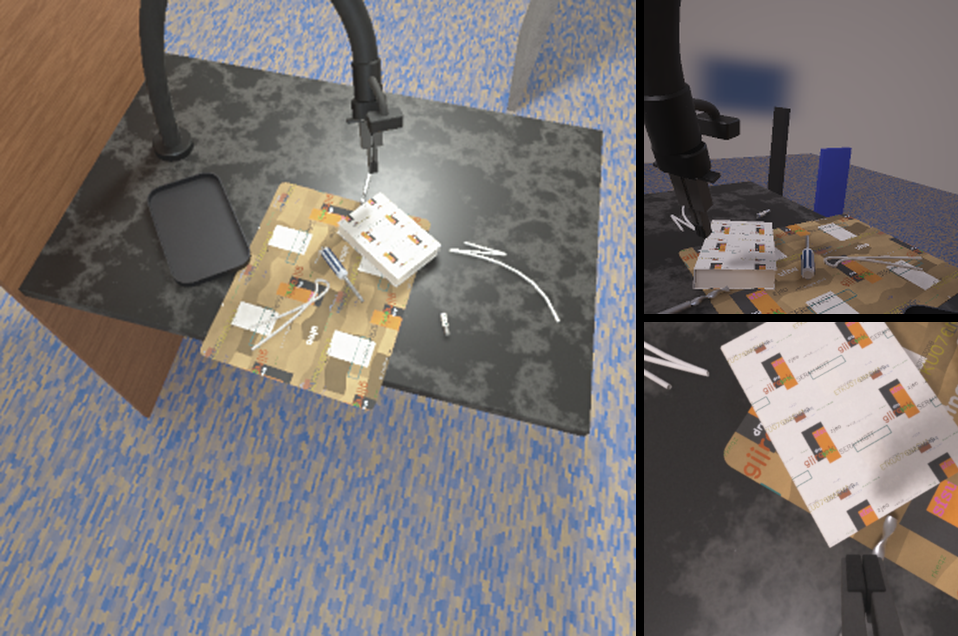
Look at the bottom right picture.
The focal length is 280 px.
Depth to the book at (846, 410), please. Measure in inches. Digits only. 7.9
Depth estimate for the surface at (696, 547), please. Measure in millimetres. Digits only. 241
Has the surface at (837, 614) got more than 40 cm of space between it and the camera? no
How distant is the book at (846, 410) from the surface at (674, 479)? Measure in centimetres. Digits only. 15.6
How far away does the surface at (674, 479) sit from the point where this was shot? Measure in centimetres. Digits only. 25.4
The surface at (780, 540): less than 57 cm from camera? yes
